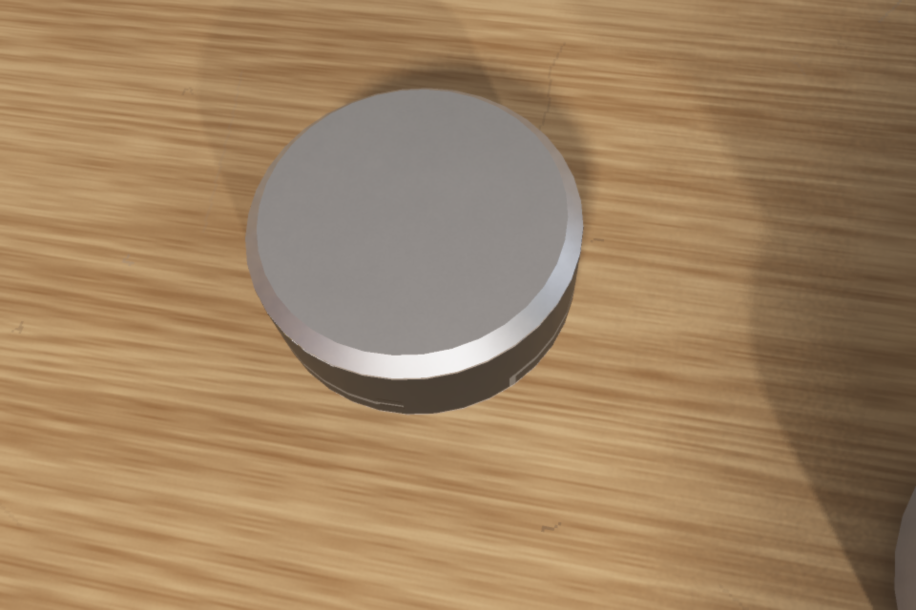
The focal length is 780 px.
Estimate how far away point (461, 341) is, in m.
0.177
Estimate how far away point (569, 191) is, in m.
0.195
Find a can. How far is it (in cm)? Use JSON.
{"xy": [417, 249], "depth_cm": 18.8}
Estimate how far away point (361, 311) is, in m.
0.182
